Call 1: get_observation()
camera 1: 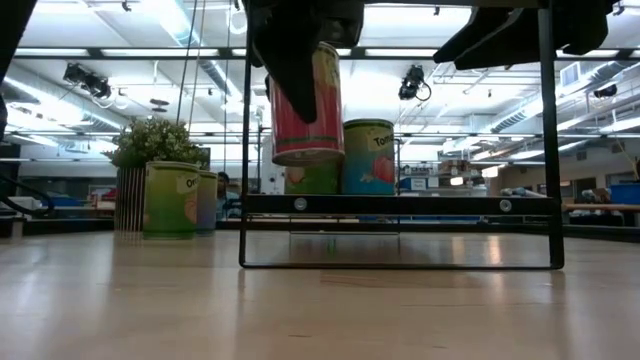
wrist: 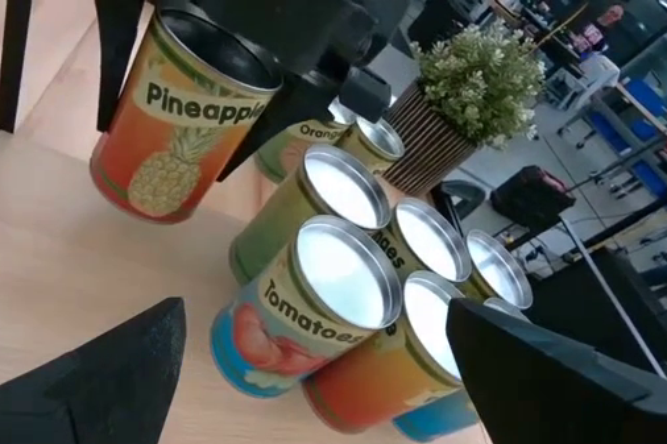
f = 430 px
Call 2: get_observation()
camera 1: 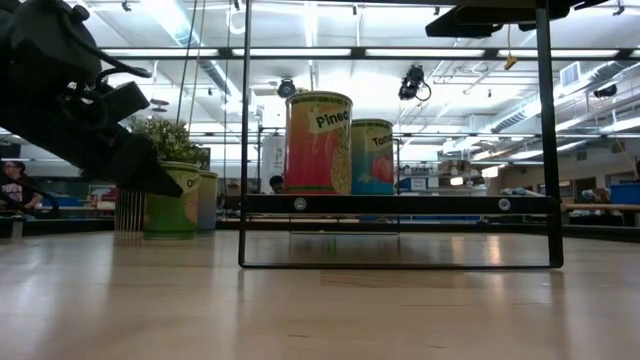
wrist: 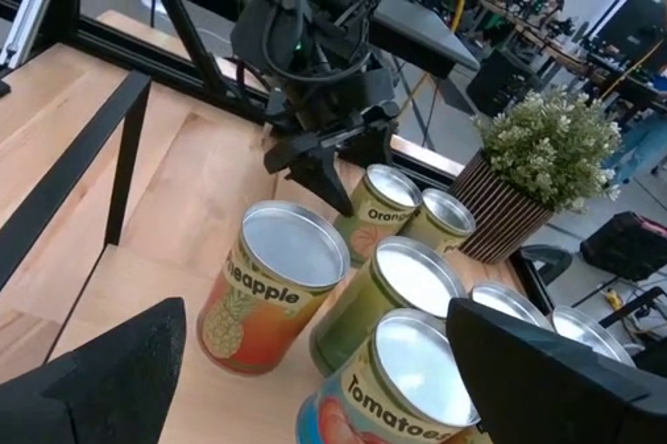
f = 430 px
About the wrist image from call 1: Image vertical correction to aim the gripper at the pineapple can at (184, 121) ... up
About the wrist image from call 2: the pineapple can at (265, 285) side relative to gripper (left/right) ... left
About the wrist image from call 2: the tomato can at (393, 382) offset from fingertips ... right: 43 millimeters, down: 80 millimeters and forward: 73 millimeters
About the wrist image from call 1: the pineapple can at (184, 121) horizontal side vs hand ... left
